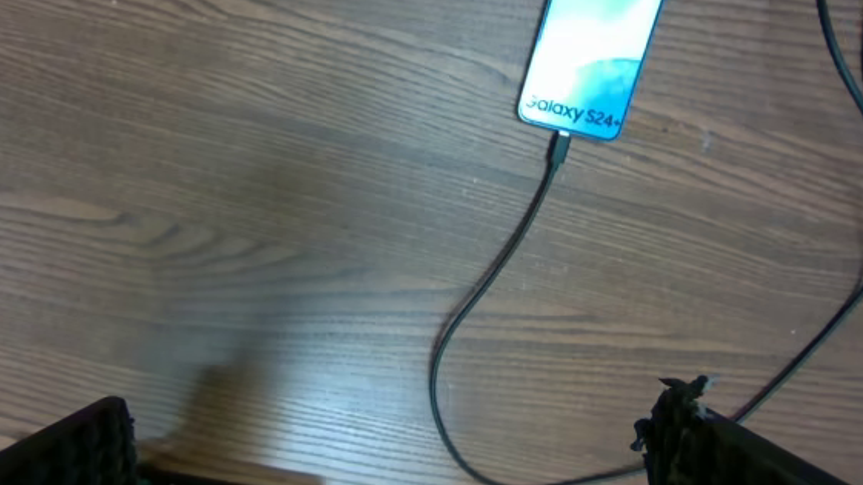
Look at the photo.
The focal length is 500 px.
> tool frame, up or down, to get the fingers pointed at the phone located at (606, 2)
Up.
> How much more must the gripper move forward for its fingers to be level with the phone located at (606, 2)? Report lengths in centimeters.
About 30.0 cm.
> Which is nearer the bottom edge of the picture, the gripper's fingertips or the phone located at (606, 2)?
The gripper's fingertips.
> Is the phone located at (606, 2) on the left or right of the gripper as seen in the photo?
Right.
